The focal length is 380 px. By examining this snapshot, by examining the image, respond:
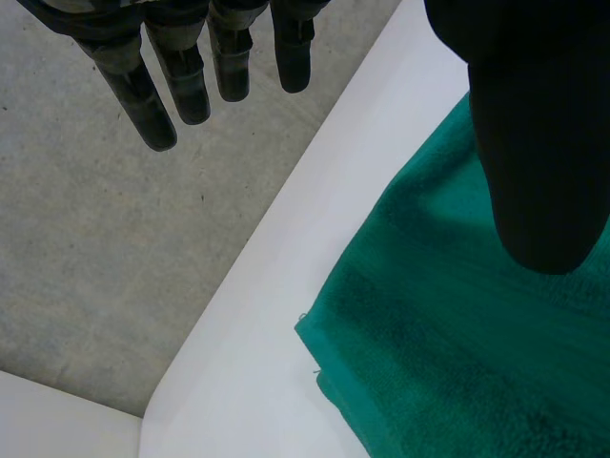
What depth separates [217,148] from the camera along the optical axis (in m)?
0.59

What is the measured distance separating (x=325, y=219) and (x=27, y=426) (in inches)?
17.78

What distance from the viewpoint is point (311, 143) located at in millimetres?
630

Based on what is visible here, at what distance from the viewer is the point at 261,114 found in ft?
1.97

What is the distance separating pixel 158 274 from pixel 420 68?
471 mm

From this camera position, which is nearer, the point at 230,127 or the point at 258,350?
the point at 258,350

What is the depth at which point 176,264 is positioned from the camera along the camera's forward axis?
59.5 centimetres

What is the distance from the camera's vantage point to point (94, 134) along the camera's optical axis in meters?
0.53

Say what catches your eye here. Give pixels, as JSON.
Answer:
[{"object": "towel", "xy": [457, 362]}]

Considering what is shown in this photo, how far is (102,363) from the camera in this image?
57.9 cm

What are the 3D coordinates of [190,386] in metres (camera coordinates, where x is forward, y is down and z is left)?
(0.477, 0.198, 0.148)

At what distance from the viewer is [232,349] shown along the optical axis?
16.97 inches

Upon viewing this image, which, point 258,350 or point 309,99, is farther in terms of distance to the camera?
point 309,99

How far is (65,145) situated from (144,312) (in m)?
0.27

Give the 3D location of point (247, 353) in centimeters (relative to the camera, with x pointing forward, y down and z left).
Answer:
(39.1, 12.7, 6.1)

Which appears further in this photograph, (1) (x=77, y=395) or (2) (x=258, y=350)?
(1) (x=77, y=395)

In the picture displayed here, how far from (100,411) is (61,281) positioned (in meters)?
0.21

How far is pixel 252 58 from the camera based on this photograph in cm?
58.1
